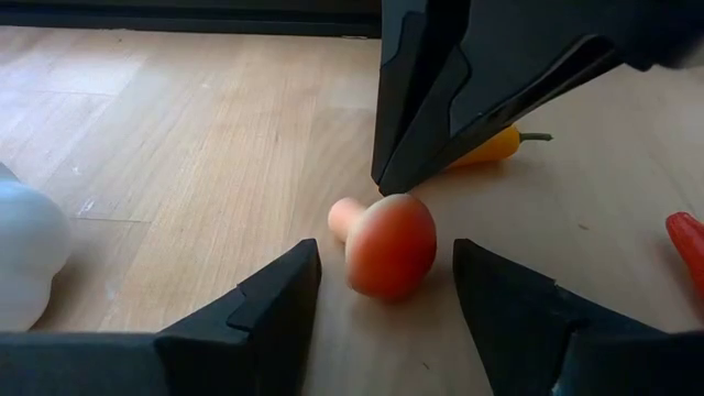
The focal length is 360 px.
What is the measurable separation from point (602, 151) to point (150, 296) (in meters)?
0.17

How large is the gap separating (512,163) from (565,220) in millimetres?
29

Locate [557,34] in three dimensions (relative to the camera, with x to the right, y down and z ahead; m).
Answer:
(0.030, -0.025, 0.053)

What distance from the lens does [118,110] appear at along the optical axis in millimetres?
157

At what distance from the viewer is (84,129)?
14.9 cm

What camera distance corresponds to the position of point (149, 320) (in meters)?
0.10

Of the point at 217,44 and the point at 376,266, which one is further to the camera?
the point at 217,44

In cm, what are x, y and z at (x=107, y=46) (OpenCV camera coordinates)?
(-13.5, -8.4, 19.3)

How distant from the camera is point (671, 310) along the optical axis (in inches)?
3.84

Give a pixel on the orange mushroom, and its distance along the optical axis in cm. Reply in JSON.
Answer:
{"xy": [387, 244], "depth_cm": 8.6}

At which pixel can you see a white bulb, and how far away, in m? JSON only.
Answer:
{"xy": [23, 255], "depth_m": 0.089}

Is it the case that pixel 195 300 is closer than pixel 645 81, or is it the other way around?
pixel 195 300

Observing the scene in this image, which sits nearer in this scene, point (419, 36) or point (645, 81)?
point (419, 36)

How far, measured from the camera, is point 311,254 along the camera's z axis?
0.10 metres

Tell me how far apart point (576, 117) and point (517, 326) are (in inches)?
4.56

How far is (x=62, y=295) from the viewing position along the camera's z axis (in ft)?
0.34

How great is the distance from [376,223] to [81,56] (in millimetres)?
197

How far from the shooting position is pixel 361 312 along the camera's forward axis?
9.9 centimetres

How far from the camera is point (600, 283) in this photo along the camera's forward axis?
0.10 meters
